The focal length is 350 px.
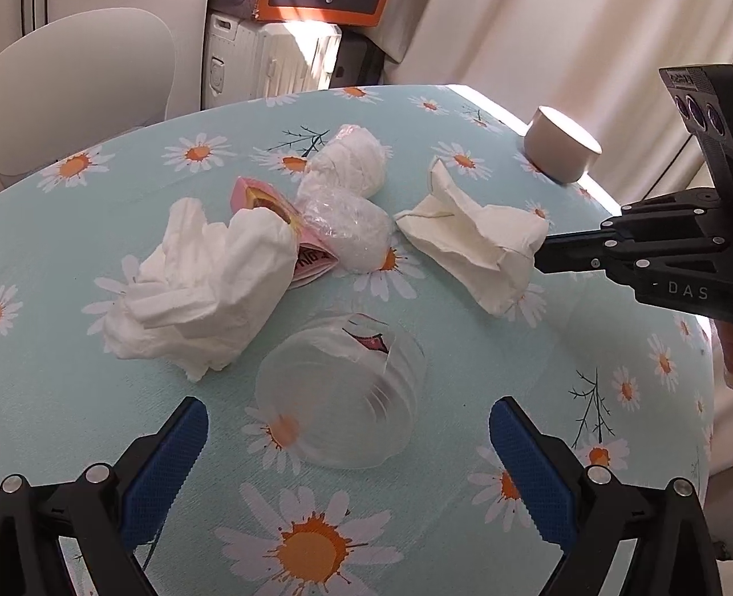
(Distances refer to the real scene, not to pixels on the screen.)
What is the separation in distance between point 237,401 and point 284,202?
103 millimetres

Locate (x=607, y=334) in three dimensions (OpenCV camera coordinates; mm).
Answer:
(200, 29, 240)

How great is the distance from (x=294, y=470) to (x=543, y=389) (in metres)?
0.150

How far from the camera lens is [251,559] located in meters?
0.100

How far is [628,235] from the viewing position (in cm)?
15.3

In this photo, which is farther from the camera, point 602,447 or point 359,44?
point 359,44

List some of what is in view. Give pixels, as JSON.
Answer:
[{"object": "clear plastic bag", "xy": [343, 393]}]

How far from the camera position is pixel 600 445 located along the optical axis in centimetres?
17.5

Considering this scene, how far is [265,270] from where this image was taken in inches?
4.09

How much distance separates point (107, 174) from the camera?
18.7 centimetres

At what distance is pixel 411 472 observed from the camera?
0.140 meters

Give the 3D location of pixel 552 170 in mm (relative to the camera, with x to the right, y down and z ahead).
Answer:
(231, -156, 370)

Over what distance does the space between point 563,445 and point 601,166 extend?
0.875m

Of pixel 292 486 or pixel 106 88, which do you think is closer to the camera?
pixel 292 486

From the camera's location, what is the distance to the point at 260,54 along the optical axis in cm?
68.3

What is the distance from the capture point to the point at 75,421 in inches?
4.11

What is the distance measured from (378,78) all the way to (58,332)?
1294 millimetres

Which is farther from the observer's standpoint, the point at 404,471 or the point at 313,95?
the point at 313,95
